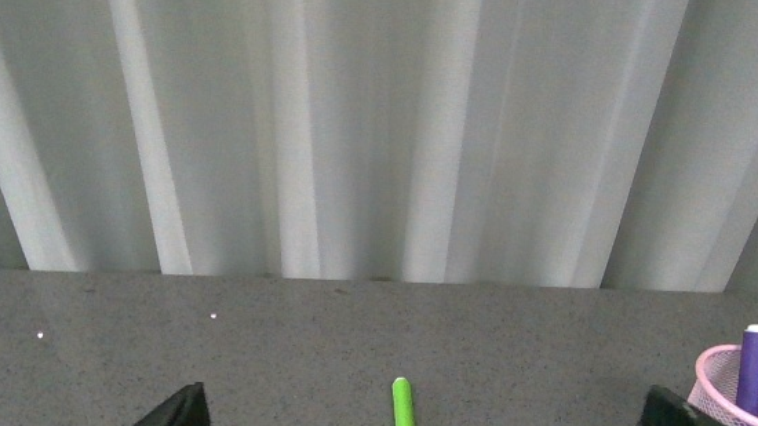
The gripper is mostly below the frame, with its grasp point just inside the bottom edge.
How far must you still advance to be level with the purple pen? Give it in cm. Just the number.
24.0

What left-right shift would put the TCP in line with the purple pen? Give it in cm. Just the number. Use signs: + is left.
-26.8

